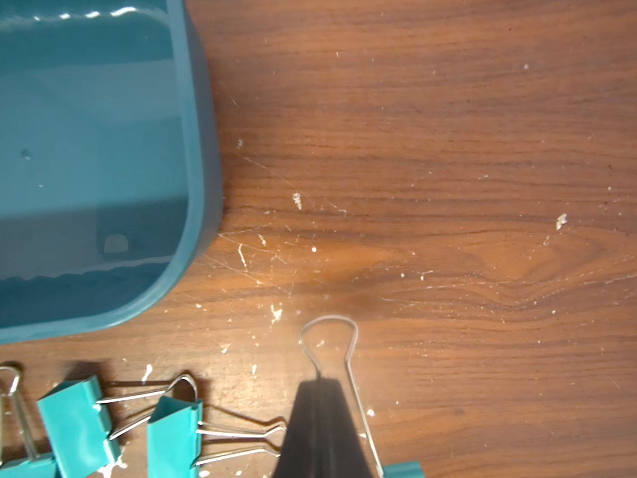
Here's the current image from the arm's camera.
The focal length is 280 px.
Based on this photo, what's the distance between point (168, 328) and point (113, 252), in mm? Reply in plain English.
Measured point to point, point (168, 328) and point (113, 252) are 55 millimetres apart.

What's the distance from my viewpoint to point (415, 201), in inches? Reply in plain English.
Relative to the camera, point (415, 201) sits at a depth of 7.2 inches.

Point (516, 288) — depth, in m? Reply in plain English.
Relative to the camera, point (516, 288) sits at a depth of 0.192 metres.

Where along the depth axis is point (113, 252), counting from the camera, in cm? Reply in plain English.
The camera sees point (113, 252) at a depth of 16.2 centimetres.

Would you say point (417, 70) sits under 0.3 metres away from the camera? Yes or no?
yes

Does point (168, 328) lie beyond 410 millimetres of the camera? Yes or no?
no

